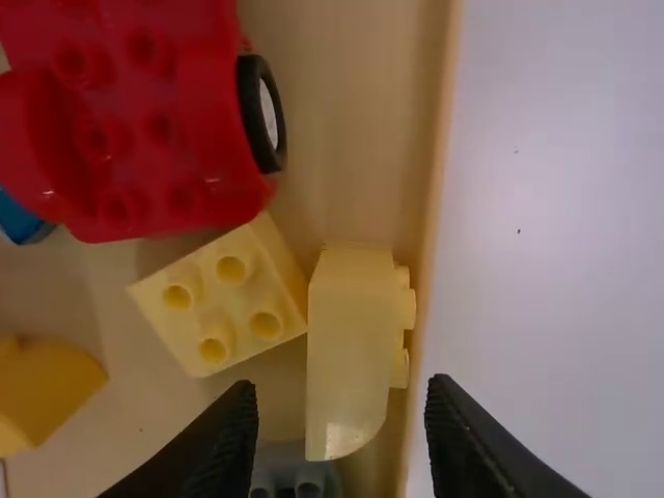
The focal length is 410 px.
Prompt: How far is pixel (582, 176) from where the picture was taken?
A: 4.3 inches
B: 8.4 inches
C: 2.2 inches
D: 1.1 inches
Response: A

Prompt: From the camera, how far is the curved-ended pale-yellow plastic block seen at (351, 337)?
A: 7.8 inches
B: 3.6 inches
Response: B

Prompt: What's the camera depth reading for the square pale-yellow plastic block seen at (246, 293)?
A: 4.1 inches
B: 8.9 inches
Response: A

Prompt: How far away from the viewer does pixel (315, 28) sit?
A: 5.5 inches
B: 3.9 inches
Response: B

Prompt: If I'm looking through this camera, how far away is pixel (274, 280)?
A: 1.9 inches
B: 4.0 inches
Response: B

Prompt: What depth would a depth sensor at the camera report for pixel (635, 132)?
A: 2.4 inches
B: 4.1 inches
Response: B

